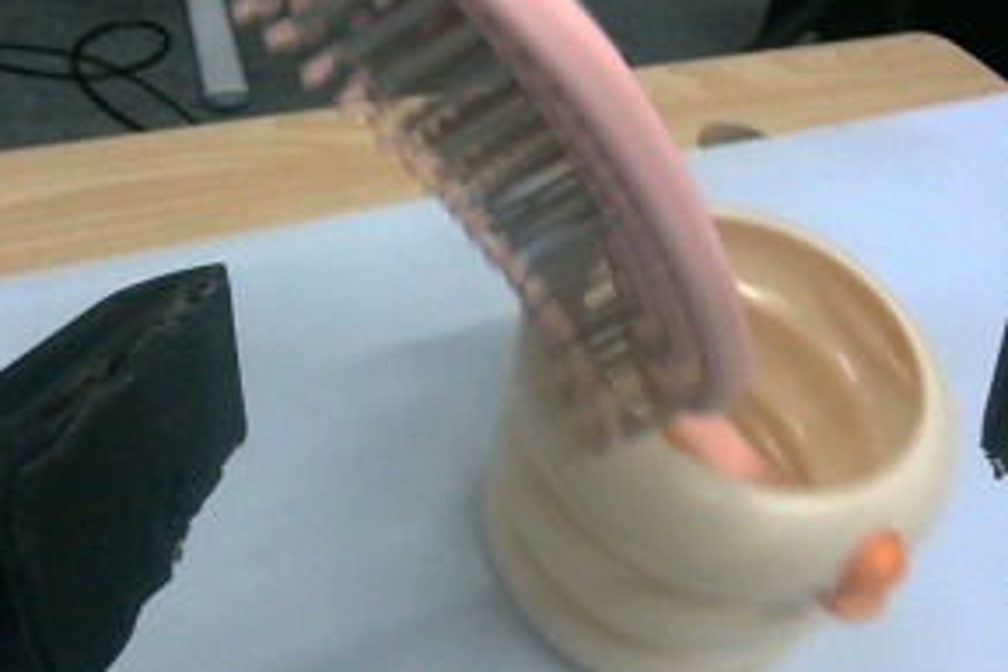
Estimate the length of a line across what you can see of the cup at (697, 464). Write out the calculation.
Actual size ≈ 12.3 cm
Edges: (509, 587), (911, 326)
Apparent size = √((911 - 509)² + (587 - 326)²) = 479 px
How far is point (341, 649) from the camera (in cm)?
20.3
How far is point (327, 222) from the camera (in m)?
0.309
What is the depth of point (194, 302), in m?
0.079
